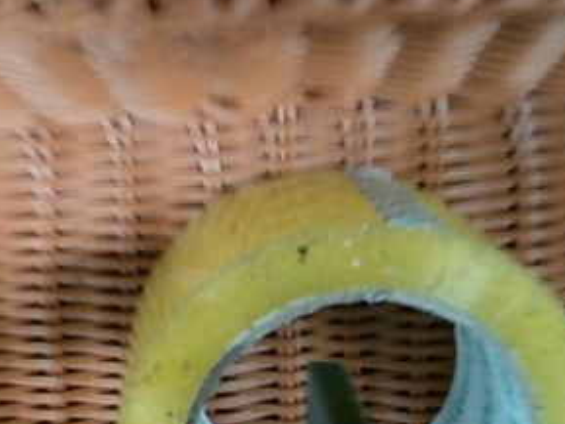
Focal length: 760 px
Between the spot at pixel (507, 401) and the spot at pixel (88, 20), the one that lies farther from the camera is the spot at pixel (507, 401).
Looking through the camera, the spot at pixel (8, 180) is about 20 centimetres away.
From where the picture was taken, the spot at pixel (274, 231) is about 17 centimetres away.
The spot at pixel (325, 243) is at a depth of 16 centimetres.
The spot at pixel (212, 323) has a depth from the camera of 17 centimetres.
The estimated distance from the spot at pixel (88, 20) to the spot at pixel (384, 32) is 6 centimetres.
